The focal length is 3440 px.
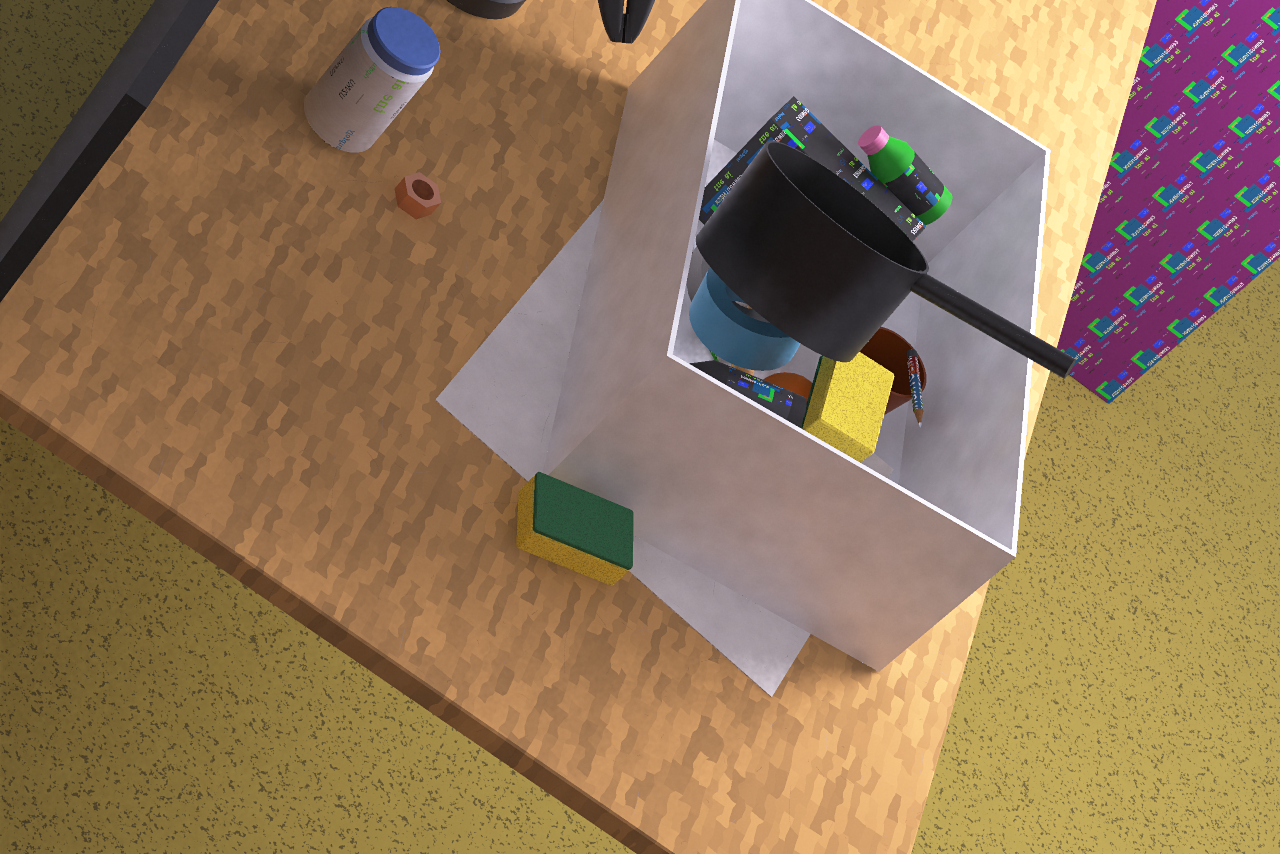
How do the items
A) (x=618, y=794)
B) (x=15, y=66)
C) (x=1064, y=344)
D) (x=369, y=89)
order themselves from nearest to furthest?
(x=618, y=794) → (x=369, y=89) → (x=15, y=66) → (x=1064, y=344)

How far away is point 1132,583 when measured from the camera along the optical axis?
529.6cm

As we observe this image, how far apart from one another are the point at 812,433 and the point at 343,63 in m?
0.580

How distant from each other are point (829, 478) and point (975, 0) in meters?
1.142

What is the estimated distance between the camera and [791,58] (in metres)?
3.632

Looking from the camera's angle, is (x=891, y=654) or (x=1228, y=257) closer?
(x=891, y=654)

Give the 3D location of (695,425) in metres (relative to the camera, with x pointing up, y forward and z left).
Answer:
(0.001, 3.192, -0.051)

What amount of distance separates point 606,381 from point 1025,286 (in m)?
0.526

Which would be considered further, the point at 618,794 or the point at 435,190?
the point at 435,190

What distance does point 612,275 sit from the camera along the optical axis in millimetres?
3405

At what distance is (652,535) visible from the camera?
3.305 meters

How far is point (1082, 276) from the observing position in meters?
5.373

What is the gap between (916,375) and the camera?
11.634 ft

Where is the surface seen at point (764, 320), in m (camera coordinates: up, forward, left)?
(0.108, 3.488, -0.126)

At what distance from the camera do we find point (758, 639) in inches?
130.92

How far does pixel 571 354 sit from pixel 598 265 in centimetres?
11.8

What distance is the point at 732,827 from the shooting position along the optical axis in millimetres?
3166
